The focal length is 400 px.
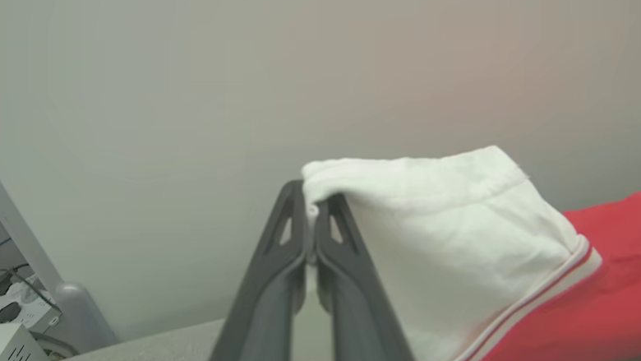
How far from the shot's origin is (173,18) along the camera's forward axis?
0.36 metres

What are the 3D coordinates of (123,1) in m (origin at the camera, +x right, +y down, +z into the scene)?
(-0.176, -0.162, 0.342)

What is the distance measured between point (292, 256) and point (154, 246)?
462mm

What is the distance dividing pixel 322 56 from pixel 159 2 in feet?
0.53

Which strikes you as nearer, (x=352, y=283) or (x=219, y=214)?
(x=352, y=283)

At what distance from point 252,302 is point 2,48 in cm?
42.2

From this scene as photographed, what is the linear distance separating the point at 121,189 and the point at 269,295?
43.0cm

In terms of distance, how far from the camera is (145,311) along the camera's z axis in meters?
0.55

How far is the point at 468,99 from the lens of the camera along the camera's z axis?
1.456 feet

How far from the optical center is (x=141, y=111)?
0.40 meters

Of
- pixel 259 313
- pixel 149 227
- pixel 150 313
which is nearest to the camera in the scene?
pixel 259 313

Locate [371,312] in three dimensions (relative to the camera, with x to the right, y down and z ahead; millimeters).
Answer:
(9, 23, 71)

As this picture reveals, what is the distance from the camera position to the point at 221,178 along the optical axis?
45.3cm

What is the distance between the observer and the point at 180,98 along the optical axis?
39.6cm

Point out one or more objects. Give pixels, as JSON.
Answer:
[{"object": "white sleeve", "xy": [460, 244]}]

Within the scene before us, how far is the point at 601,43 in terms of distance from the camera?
0.43m

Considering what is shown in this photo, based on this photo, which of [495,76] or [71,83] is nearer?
[71,83]

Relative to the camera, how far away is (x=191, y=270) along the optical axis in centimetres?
52.1
